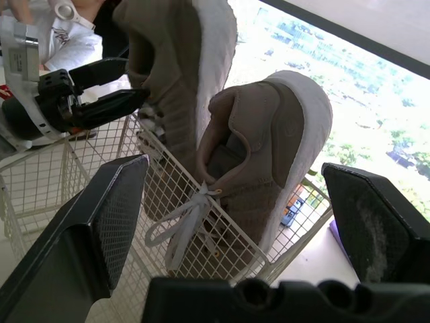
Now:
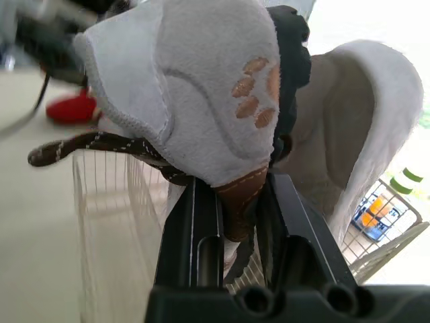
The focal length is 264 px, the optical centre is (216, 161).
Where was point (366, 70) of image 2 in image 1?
[297, 97]
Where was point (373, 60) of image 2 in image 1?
[301, 89]
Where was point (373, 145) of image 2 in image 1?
[303, 153]
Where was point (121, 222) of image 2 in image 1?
hidden
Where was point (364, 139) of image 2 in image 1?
[298, 149]
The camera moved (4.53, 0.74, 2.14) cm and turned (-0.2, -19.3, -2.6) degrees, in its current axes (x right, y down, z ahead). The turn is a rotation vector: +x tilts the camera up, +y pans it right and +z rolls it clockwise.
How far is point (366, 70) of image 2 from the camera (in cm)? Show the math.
In image 1: (297, 97)
Lens distortion: small
Without the rotation = (297, 97) rotated by (0.2, 19.3, 2.6) degrees = (414, 91)
Parallax in x = 414 - 366 = 48 px
Pixels from centre = 414 - 216 = 198 px
Depth = (focal length * move right - pixels from centre * move ahead) / parallax = (264 * 4.53 - 198 * 2.14) / 48 = (1195.92 - 423.72) / 48 = 772.2 / 48 = 16.1 cm
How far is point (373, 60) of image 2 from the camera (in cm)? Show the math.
In image 1: (301, 89)
Lens distortion: small
Without the rotation = (301, 89) rotated by (0.2, 19.3, 2.6) degrees = (420, 81)
Parallax in x = 420 - 373 = 47 px
Pixels from centre = 420 - 216 = 204 px
Depth = (focal length * move right - pixels from centre * move ahead) / parallax = (264 * 4.53 - 204 * 2.14) / 47 = (1195.92 - 436.56) / 47 = 759.36 / 47 = 16.2 cm
